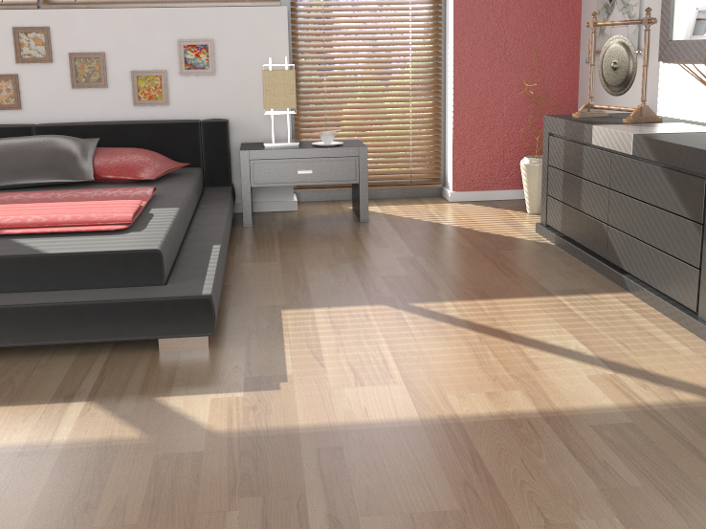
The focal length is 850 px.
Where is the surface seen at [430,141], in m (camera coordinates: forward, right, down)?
(5.44, 0.50, -0.79)

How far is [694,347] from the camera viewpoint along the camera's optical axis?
2694 mm

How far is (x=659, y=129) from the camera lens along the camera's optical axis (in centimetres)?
338

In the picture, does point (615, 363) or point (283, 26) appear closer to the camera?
point (615, 363)

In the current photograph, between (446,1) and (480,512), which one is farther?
(446,1)

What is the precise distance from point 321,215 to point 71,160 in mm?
1456

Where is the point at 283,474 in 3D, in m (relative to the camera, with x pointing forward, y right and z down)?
(1.94, -0.16, 0.48)

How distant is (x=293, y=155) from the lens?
4626mm

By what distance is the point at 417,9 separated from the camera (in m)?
5.20

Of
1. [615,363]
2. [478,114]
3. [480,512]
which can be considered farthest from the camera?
[478,114]

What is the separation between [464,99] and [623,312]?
2.46 m

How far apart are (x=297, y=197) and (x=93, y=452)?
3.50 m

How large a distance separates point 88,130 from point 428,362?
9.53 feet

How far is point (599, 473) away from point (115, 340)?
1.55 m

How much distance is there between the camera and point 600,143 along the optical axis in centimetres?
356

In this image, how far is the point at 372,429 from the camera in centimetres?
216

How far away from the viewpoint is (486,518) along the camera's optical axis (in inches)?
68.8

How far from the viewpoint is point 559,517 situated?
1745mm

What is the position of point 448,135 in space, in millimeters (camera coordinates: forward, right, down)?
(5369, 605, -822)

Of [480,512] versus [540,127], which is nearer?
[480,512]

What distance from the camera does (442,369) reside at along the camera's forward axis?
2.55 metres

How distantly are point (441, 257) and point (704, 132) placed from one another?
1248 mm

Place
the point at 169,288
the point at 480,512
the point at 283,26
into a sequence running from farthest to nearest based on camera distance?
the point at 283,26 > the point at 169,288 > the point at 480,512
